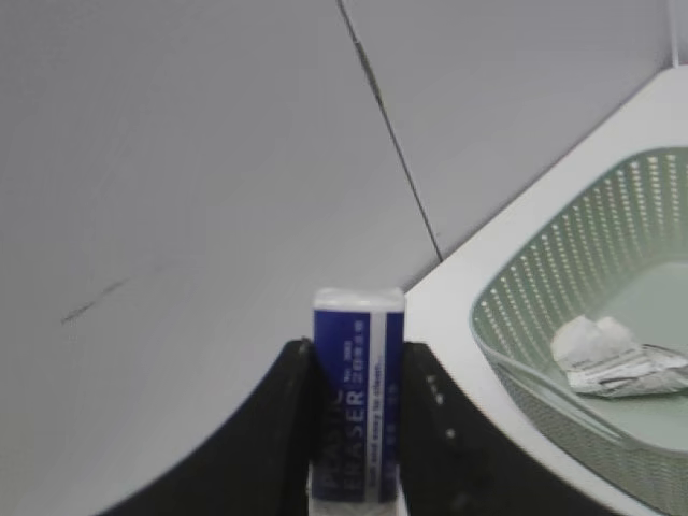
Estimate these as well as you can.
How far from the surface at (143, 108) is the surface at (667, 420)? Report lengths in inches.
Around 14.4 inches, point to point.
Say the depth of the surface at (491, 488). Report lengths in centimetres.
Maybe 6.6 centimetres.
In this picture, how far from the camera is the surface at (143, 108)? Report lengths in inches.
13.1 inches, roughly.
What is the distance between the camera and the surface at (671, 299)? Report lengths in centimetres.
Somewhere near 36.5 centimetres.
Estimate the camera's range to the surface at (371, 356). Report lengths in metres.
It's 0.104 metres away.
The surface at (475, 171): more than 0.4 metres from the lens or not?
Yes
